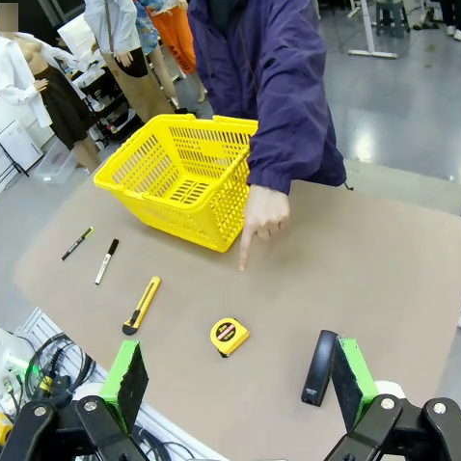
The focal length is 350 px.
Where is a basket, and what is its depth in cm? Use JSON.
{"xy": [179, 172], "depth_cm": 95.2}
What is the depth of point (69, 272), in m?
0.89
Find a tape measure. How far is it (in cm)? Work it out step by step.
Position in the image: (229, 333)
Endpoints: (216, 346), (239, 323)
Span in the image = sqrt((239 - 216)^2 + (346 - 323)^2) = 33 px
True span: about 5.9 cm
Depth = focal length * true span / span in the image = 350 * 5.9 / 33 = 62.6 cm
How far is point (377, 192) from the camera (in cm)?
192.4
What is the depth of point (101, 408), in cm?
8.7
